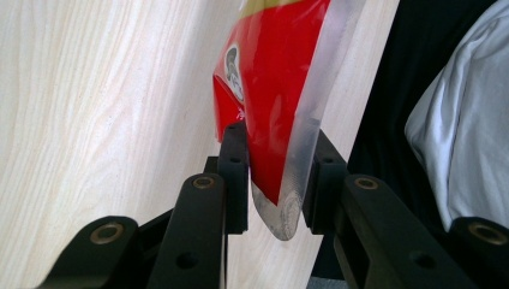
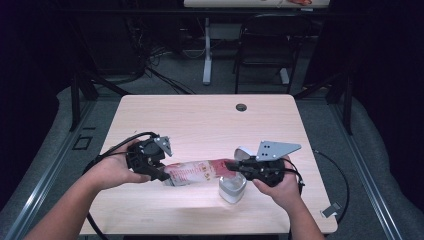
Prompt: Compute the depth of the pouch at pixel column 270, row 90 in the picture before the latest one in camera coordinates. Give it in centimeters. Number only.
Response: 7.5

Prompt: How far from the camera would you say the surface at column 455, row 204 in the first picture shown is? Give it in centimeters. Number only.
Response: 29.6

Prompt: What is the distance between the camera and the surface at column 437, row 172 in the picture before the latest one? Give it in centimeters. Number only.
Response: 30.3

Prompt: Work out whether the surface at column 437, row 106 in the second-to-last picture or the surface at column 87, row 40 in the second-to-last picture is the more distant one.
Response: surface at column 437, row 106 in the second-to-last picture

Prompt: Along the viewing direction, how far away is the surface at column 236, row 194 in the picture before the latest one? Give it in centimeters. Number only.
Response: 8.5

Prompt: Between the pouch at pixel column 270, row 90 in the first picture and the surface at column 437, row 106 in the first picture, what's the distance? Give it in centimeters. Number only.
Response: 32.5

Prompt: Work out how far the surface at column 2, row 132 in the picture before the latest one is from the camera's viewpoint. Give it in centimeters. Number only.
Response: 26.4

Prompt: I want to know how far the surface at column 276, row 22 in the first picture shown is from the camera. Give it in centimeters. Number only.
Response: 6.8

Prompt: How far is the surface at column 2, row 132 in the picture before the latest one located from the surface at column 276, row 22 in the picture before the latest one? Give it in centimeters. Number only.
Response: 32.9

